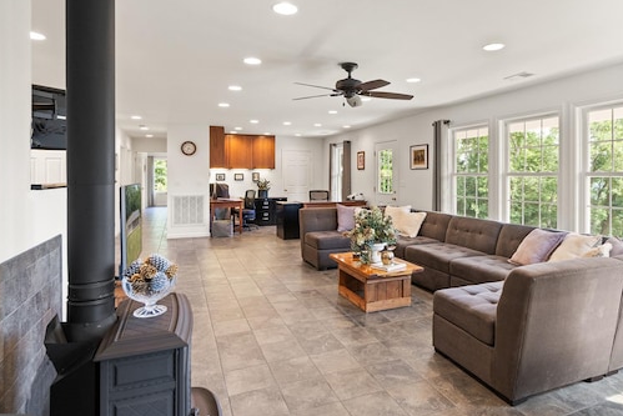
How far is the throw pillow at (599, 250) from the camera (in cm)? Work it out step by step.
Edges: (584, 253), (610, 253)
Physical span: about 20.0 cm
Span in the image = 610 - 584 = 26 px
Focal length: about 380 px
Depth = focal length * physical span / span in the image = 380 * 20.0 / 26 = 292.3 cm
